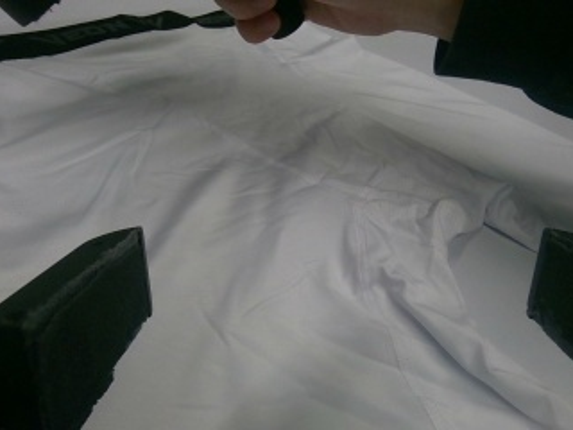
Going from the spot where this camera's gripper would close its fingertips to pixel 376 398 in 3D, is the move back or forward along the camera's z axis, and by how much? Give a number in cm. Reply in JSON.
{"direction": "forward", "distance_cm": 4.1}

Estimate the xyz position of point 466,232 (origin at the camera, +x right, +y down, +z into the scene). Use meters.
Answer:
(0.113, 0.011, 0.239)

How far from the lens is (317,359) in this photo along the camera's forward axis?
0.528ft

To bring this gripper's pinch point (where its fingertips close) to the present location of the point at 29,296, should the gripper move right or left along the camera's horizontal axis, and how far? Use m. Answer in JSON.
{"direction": "left", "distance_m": 0.053}

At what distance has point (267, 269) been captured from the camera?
0.19 m

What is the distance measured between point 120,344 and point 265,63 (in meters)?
0.31

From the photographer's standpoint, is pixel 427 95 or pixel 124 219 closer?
pixel 124 219

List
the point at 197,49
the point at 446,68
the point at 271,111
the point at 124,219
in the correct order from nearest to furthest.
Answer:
the point at 124,219 < the point at 446,68 < the point at 271,111 < the point at 197,49

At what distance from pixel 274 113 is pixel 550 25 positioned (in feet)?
0.57

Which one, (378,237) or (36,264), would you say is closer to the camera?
(36,264)

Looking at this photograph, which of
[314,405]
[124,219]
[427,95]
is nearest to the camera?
[314,405]

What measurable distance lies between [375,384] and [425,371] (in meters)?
0.03

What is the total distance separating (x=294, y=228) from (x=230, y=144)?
0.257 ft

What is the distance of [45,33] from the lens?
292 mm

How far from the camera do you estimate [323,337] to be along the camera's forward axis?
0.17 m

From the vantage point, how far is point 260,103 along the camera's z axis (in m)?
0.29

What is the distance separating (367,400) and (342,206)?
0.11 m

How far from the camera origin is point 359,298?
185mm

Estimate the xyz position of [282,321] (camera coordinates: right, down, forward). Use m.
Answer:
(-0.002, 0.047, 0.170)

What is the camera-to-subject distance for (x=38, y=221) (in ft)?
0.59

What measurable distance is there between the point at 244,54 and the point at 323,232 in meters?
0.21

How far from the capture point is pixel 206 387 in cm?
14.4

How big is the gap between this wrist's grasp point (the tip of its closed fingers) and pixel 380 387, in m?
0.08

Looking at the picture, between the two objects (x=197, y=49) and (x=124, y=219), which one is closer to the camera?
(x=124, y=219)

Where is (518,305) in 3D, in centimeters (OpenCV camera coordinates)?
(12.9, 5.0, 20.8)

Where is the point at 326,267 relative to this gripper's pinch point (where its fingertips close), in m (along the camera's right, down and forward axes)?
(0.005, 0.019, 0.081)

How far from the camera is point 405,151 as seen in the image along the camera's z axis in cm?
28.6
